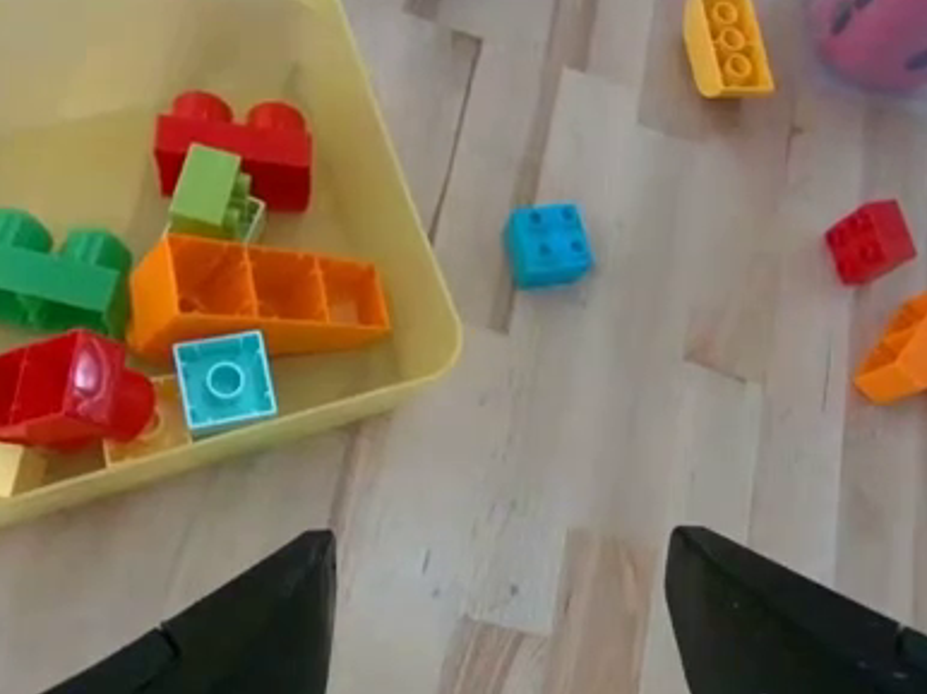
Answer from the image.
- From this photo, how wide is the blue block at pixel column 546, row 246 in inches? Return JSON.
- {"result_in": 1.4}
